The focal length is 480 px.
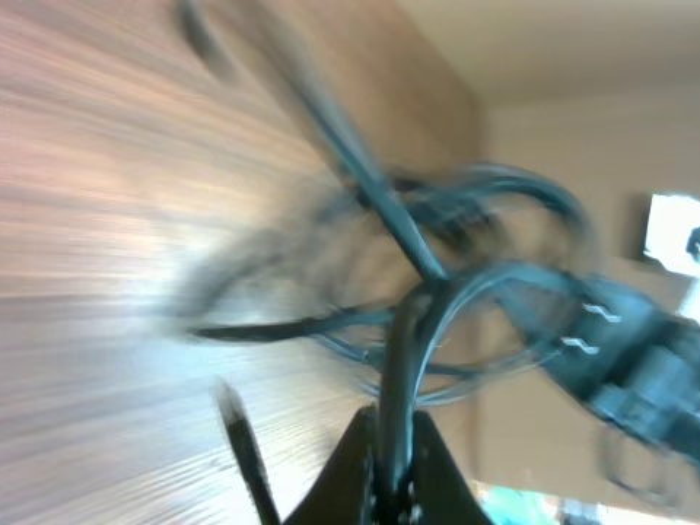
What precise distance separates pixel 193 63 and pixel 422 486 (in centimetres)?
38.4

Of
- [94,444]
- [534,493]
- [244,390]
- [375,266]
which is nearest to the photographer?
[94,444]

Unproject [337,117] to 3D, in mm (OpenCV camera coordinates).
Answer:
(-13, -162, 533)

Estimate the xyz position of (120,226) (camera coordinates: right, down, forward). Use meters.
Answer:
(-0.150, -0.023, 0.326)

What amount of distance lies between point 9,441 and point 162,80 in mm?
246

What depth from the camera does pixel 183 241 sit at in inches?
14.45

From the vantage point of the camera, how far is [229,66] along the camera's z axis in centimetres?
40.2

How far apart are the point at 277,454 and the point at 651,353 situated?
13.61 inches

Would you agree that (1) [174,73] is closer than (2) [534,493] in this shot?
Yes

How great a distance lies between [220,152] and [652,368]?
1.119 ft

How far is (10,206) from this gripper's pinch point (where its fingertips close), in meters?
0.272

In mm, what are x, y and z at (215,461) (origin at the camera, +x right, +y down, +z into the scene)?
(-108, 162, 393)

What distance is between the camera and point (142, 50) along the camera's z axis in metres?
0.339

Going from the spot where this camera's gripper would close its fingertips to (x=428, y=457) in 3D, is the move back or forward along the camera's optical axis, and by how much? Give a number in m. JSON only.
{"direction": "back", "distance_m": 0.025}

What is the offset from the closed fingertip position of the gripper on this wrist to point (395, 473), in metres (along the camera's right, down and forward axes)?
(-0.001, -0.001, -0.021)

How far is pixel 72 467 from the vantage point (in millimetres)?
301

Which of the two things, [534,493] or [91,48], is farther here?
[534,493]

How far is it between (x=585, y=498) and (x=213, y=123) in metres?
0.906

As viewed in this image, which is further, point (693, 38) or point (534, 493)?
point (534, 493)

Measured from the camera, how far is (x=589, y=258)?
0.861 metres

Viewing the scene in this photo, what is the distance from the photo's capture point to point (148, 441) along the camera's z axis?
343 mm

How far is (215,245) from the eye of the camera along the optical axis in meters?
0.392

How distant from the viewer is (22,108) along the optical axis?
0.918 feet

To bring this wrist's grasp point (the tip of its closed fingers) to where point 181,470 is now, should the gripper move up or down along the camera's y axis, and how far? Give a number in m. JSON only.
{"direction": "down", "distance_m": 0.122}

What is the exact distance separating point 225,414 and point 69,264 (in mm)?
174

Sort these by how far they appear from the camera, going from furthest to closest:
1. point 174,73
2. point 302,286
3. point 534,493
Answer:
point 534,493, point 302,286, point 174,73

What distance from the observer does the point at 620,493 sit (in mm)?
813
